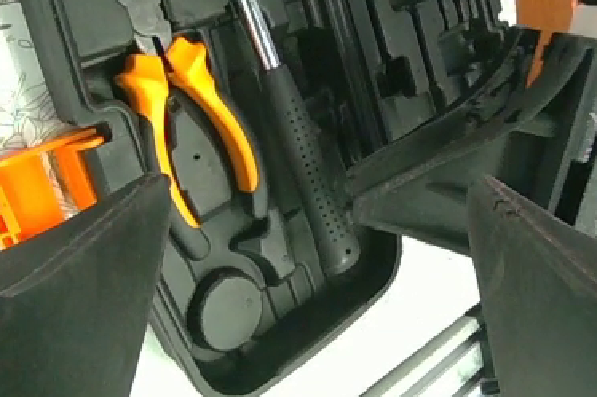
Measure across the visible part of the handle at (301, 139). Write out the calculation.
Actual span ≈ 10.5 cm
Edges: (277, 67), (345, 269)
Span in the image = √((345 − 277)² + (269 − 67)²) = 213 px
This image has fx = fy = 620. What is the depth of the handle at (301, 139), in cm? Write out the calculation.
Depth = focal length × actual span / span in the image = 620 × 10.5 / 213 = 30.6 cm
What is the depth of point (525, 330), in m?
0.106
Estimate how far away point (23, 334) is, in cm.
7.8
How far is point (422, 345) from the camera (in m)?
0.410
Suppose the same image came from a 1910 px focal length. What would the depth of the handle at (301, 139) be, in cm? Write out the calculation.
Depth = focal length × actual span / span in the image = 1910 × 10.5 / 213 = 94.2 cm
